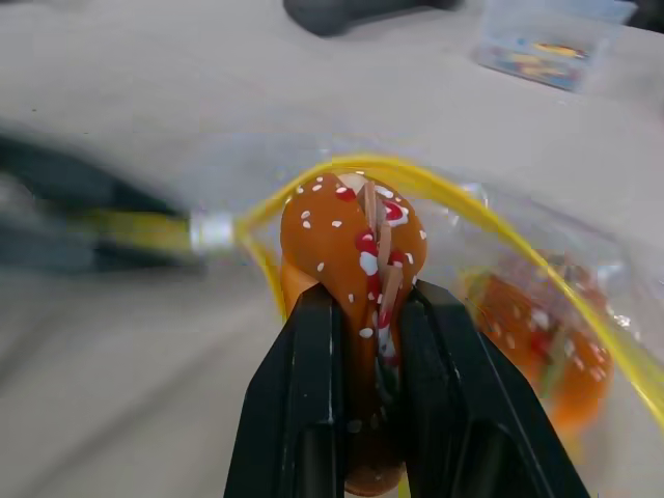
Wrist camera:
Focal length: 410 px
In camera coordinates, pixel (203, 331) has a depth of 163mm.
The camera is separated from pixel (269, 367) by 65mm.
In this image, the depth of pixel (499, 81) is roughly 343mm.
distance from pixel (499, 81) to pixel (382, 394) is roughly 349mm
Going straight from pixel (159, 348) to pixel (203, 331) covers 18mm.
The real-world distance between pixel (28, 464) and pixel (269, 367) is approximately 121mm.
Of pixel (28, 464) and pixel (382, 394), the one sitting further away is pixel (28, 464).
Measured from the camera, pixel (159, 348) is 160mm away.
